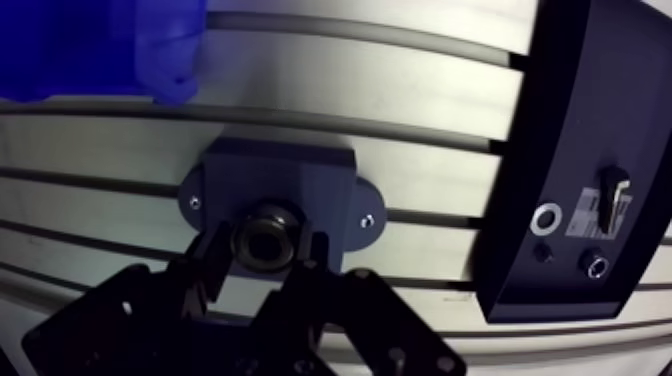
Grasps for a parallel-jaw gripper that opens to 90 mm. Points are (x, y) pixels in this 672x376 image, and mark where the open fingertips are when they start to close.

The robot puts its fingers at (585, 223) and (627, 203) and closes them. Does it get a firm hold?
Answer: Yes

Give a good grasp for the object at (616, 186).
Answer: [[590, 207], [626, 196]]

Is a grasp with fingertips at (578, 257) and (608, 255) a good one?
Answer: Yes

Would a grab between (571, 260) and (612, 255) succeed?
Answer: Yes

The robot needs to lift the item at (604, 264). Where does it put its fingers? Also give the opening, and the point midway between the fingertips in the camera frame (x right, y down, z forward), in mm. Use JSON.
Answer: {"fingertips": [[560, 270], [620, 247]], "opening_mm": 55, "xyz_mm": [185, 43, 225]}

